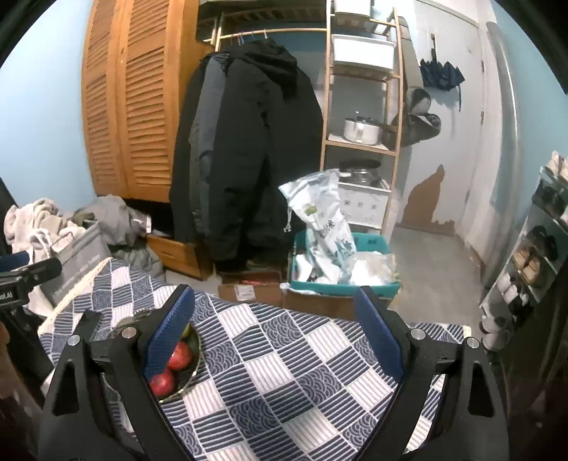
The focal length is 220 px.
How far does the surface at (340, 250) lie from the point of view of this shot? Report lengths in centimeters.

67.5 cm.

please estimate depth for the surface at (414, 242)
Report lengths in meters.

1.425 m.

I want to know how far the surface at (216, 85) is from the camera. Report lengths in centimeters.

57.7 cm.

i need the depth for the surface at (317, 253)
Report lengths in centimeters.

68.0 cm.

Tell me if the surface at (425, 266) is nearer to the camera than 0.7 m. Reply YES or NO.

NO.

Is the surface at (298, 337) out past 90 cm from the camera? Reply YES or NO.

NO.

